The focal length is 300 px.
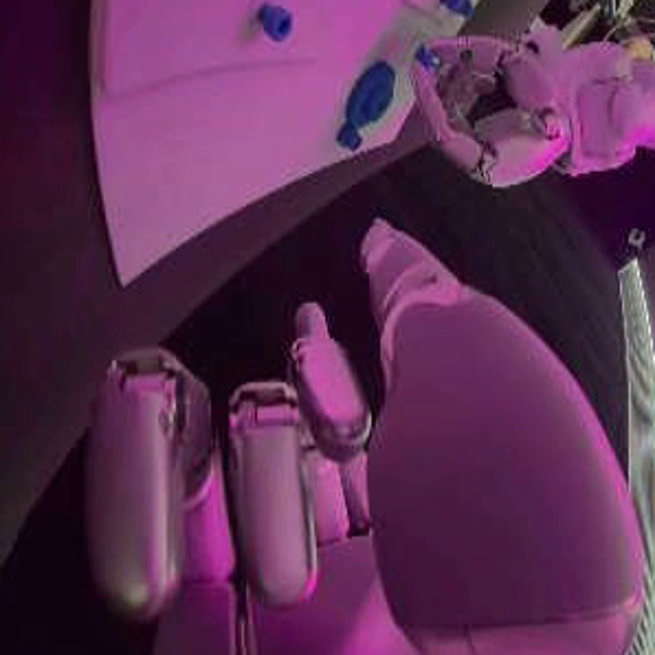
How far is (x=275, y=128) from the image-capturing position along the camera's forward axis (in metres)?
0.211

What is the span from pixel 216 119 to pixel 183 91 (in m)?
0.033

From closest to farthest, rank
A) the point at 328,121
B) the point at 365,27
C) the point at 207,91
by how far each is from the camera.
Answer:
the point at 207,91 < the point at 365,27 < the point at 328,121

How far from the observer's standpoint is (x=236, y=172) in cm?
21.2

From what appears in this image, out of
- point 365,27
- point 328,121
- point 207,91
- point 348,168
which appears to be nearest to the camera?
point 207,91

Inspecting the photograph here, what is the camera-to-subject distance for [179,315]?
0.288m

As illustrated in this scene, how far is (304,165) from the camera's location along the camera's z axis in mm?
286

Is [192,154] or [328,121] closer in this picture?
[192,154]

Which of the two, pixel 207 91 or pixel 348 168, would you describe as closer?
pixel 207 91

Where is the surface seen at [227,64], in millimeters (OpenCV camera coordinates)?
(-58, -111, 136)

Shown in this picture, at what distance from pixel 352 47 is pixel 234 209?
0.141 m

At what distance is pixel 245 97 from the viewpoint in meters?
0.165

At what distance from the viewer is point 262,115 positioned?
189mm

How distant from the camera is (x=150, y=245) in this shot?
0.613 feet

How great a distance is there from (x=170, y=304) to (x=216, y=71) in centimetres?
18.3

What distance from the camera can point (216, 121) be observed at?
0.162 m

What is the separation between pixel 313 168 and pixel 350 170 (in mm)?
126

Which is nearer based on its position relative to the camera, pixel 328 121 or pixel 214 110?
pixel 214 110

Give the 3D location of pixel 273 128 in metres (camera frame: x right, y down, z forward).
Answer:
(-0.044, -0.119, 0.208)

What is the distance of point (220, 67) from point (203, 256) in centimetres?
15.7

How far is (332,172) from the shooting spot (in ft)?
1.215

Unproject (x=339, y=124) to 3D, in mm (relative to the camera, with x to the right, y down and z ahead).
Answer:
(6, -163, 277)

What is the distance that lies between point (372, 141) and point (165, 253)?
0.285m
